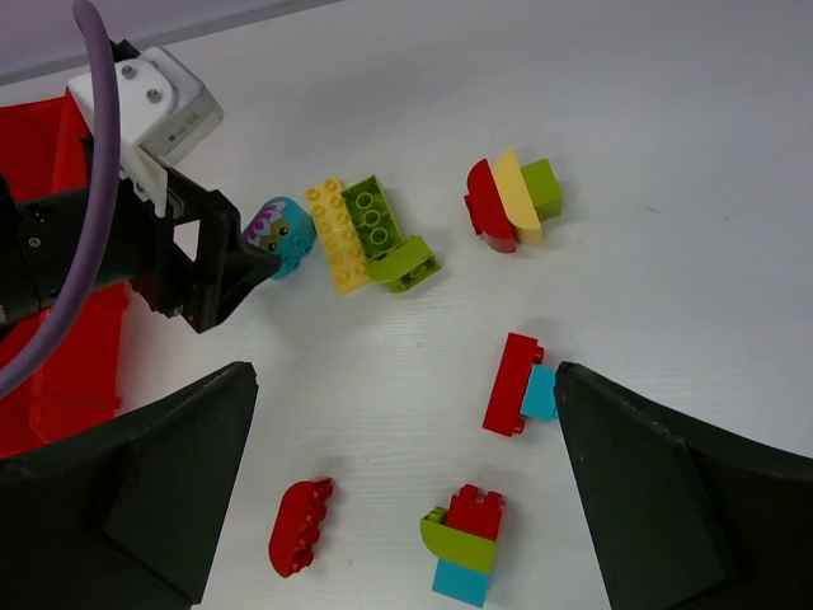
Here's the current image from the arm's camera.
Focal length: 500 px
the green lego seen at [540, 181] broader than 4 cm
no
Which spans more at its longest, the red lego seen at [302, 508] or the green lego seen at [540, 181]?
red lego
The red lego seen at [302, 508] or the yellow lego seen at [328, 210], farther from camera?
yellow lego
